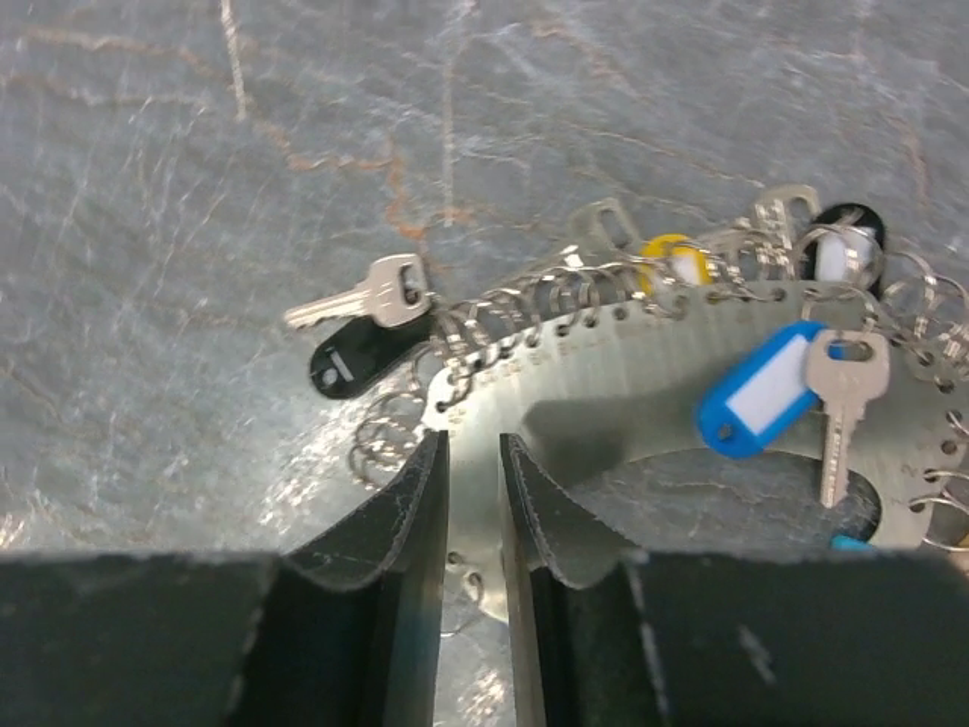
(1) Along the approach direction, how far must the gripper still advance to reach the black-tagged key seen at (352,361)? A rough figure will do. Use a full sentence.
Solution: To be level with the black-tagged key seen at (352,361), the gripper must still advance 5 centimetres.
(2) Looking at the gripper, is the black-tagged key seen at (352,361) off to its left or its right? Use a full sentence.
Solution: Aligning the TCP with the black-tagged key seen at (352,361) requires a shift to the left.
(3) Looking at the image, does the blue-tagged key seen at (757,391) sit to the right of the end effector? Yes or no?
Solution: Yes.
